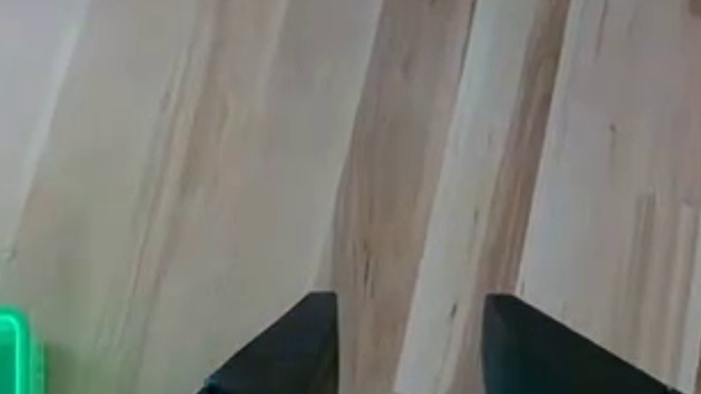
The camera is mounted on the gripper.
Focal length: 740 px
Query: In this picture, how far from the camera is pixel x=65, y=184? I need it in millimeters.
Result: 332
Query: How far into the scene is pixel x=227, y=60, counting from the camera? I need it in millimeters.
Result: 343
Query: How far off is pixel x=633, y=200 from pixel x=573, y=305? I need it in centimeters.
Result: 5.6
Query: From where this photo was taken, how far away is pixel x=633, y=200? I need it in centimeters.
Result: 33.9
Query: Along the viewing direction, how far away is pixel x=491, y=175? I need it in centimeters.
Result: 33.9
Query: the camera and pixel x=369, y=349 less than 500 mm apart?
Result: yes
